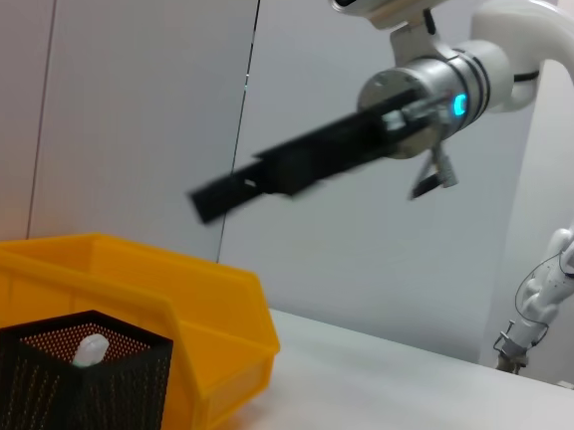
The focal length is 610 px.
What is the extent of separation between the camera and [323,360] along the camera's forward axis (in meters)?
0.714

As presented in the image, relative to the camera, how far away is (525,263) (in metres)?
2.483

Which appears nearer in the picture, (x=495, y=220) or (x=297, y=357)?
(x=297, y=357)

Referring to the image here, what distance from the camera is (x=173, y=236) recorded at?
0.807 meters

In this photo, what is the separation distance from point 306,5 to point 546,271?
4.787 feet

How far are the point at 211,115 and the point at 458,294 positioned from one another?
1.389 ft

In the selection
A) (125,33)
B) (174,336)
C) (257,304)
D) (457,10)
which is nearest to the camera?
(174,336)

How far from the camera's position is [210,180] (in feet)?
2.875

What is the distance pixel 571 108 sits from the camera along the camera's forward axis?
240.1cm

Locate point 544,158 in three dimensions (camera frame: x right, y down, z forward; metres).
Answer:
(1.025, -0.224, 2.445)

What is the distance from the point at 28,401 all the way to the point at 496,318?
2.459 meters

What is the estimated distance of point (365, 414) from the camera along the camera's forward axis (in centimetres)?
58.1

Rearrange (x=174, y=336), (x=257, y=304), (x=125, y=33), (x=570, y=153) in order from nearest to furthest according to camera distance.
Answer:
(x=174, y=336), (x=257, y=304), (x=125, y=33), (x=570, y=153)

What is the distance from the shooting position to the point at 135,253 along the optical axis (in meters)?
0.590

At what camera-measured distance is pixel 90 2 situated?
22.30 inches

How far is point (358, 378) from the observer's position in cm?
67.5

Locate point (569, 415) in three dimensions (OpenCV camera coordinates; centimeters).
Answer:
(31.0, 22.1, 67.1)

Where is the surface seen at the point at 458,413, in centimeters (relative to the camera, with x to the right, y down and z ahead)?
(17.7, 20.5, 62.6)

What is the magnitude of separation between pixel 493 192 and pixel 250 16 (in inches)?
16.86

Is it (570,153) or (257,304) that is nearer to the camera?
(257,304)

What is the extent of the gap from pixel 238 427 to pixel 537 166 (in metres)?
2.237

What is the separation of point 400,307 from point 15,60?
59.5 centimetres

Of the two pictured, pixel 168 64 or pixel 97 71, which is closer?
pixel 97 71
